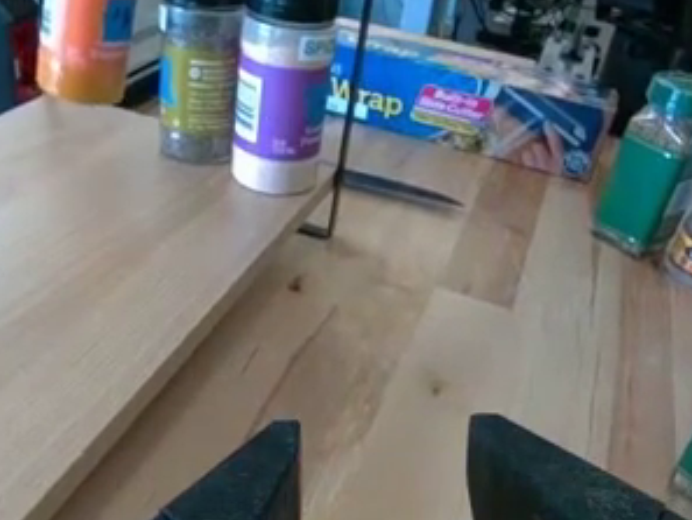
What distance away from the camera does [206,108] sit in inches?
16.03

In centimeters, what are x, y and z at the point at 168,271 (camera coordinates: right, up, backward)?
(-7.7, -0.5, -32.6)

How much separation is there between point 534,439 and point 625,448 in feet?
0.885

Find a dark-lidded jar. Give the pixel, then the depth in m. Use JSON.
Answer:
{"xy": [199, 36], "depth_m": 0.390}

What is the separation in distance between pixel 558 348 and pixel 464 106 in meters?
0.255

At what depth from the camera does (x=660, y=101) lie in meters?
0.457

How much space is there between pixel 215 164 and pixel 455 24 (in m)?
2.250

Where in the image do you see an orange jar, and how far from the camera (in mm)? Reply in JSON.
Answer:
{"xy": [92, 8], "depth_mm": 383}

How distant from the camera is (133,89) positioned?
0.596m

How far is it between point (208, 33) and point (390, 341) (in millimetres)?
181

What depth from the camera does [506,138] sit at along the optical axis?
59.0 cm

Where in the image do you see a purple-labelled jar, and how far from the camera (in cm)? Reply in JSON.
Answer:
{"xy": [285, 45], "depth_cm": 37.0}

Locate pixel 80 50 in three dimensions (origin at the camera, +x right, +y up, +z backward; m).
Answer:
(-0.138, 0.108, -0.392)

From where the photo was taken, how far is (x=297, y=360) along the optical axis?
0.357 meters

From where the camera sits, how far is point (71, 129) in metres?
0.438

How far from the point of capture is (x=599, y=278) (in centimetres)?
46.5

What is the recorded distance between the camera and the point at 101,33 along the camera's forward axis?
39.2 cm

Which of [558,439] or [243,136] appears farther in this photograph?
[243,136]

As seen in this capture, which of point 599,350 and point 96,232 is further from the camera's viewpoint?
point 599,350

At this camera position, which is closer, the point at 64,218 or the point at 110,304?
the point at 110,304
